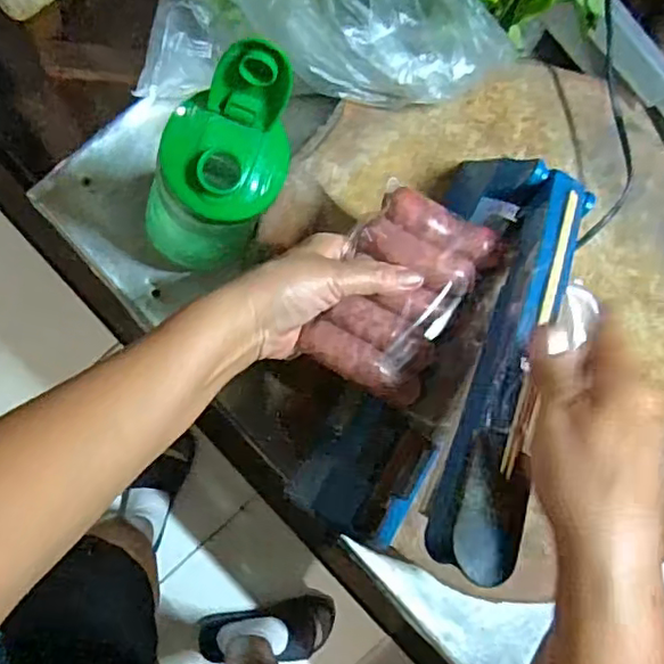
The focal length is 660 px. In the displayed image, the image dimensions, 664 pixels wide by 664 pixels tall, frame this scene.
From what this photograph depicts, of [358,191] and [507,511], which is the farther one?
[358,191]

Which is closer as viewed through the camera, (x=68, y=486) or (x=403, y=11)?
(x=68, y=486)

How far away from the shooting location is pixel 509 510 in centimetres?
33.4

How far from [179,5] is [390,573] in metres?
0.548

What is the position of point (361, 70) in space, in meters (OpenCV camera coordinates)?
(0.019, -0.193, 0.496)

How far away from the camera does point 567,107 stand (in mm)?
566

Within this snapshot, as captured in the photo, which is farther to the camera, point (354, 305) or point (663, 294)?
point (663, 294)

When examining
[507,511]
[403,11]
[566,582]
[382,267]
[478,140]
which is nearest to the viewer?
[566,582]

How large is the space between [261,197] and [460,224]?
5.78 inches

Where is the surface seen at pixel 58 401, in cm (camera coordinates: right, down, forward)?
(-15.1, 3.8, 34.3)

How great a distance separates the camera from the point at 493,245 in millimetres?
449

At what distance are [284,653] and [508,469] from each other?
38.15 inches

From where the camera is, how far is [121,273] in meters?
0.570

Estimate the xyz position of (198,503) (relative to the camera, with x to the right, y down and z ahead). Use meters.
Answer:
(-0.258, 0.328, 1.218)

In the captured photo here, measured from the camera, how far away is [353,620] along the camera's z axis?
1275mm

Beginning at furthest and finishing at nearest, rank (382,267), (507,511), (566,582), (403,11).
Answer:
(403,11)
(382,267)
(507,511)
(566,582)

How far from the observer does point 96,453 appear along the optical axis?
333 millimetres

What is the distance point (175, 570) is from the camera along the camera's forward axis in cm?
119.1

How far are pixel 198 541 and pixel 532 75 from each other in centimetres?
98.3

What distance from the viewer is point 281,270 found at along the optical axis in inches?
15.81

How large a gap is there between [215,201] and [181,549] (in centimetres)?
99.9

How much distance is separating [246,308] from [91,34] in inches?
34.61

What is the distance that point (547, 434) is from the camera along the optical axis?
31.5 centimetres
